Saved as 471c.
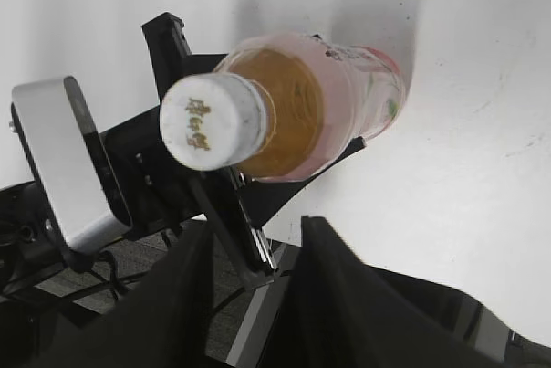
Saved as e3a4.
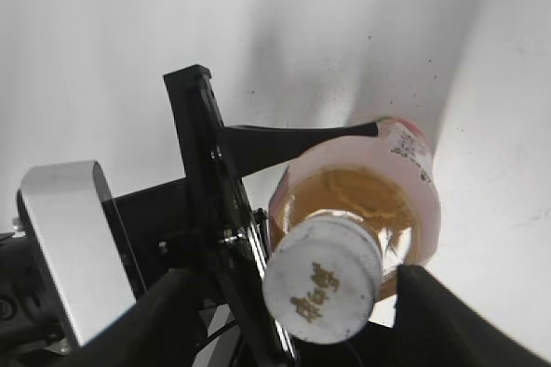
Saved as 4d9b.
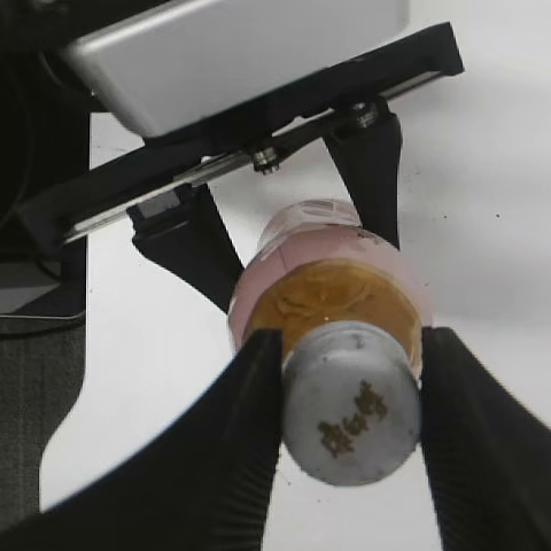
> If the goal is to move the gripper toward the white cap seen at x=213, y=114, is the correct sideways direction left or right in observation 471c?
left
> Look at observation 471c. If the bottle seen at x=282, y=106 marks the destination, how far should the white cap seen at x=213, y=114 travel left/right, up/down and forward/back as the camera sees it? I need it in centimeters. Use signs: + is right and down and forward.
(2.0, -0.5, 2.1)
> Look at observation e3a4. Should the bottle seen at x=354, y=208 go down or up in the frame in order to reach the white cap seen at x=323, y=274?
down
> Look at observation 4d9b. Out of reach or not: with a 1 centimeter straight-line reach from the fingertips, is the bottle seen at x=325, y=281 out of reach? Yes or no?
Yes
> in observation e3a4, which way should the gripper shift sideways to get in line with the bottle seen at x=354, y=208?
right
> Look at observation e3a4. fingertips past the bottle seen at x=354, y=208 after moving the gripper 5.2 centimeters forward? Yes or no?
Yes
